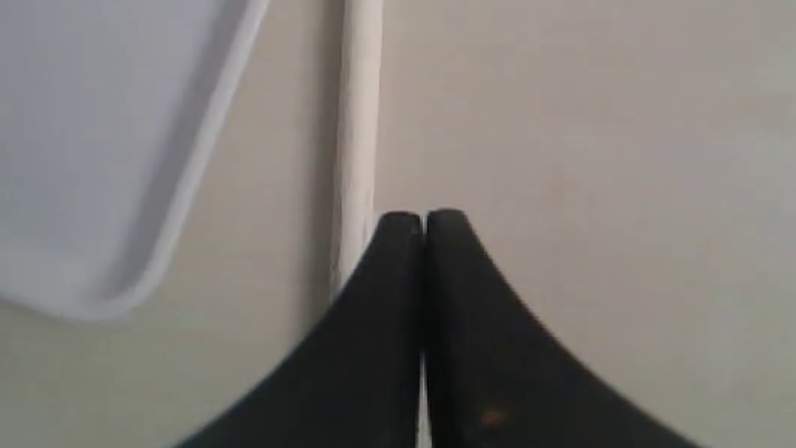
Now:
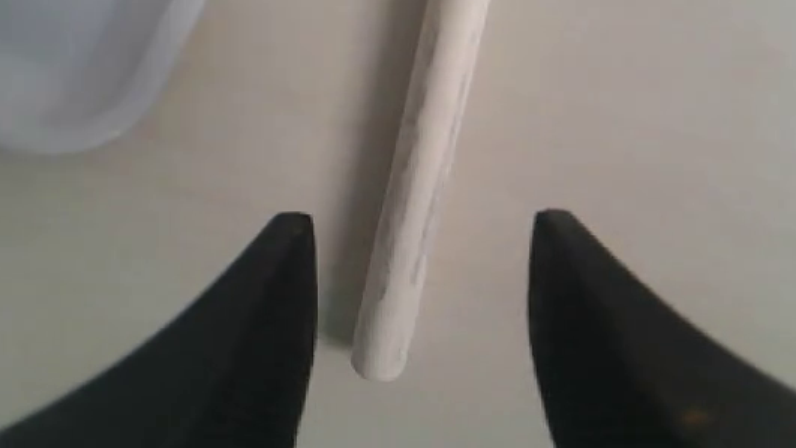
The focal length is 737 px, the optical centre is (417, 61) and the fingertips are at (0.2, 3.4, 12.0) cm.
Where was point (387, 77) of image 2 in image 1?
[318, 231]
